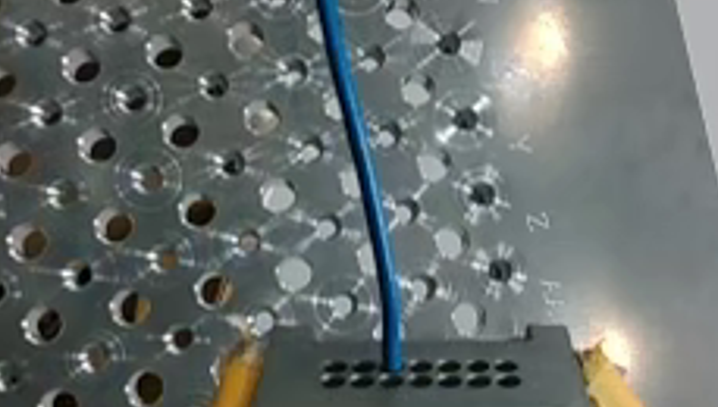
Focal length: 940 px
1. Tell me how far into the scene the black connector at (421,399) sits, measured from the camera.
118 mm.
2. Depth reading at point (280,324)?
230 mm.
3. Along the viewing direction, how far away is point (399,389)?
120 mm.
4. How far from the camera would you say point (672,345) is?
236 mm.
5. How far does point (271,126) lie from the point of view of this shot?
238 mm.
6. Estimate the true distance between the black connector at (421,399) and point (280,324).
116 mm.
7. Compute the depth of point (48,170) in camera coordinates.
232 mm.
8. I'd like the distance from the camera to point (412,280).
234 mm.
